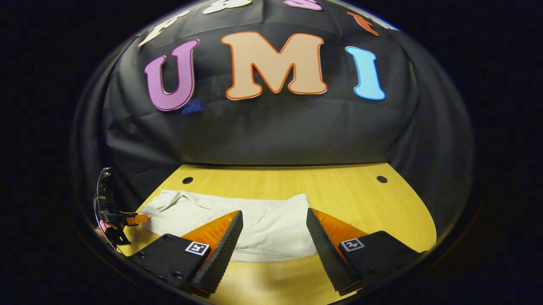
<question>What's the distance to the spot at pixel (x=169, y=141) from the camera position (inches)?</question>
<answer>20.2 inches</answer>
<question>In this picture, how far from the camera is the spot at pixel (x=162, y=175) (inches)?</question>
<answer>21.8 inches</answer>
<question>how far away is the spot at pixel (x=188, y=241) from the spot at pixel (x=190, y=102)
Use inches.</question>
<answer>20.6 inches</answer>
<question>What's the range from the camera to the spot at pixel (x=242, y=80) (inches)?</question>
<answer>15.4 inches</answer>
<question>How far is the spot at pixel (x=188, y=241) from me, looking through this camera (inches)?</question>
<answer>2.7 inches</answer>
